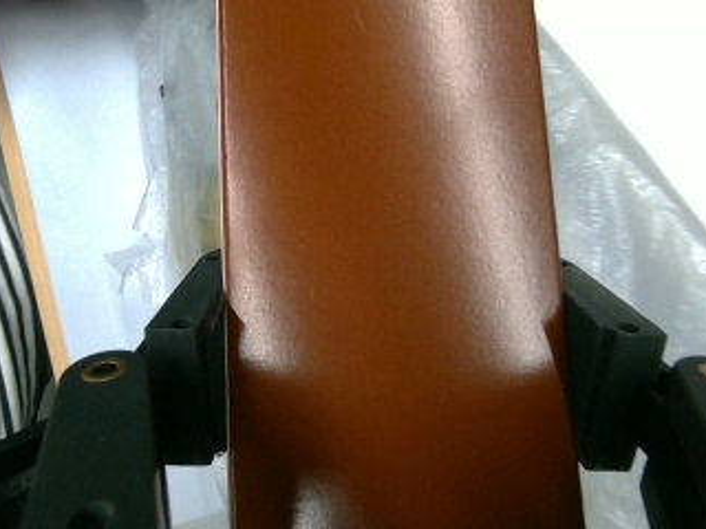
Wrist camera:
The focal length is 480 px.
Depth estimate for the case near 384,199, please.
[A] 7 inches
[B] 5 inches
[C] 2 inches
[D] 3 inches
D
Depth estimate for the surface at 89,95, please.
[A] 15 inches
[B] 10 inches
B
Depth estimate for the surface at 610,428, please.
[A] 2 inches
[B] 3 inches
B
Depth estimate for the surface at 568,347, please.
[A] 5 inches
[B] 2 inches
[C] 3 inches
C
